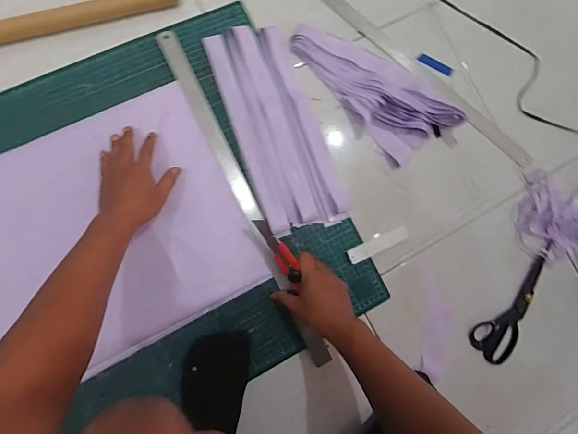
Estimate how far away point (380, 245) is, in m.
0.623
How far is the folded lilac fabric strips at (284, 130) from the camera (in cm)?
61.3
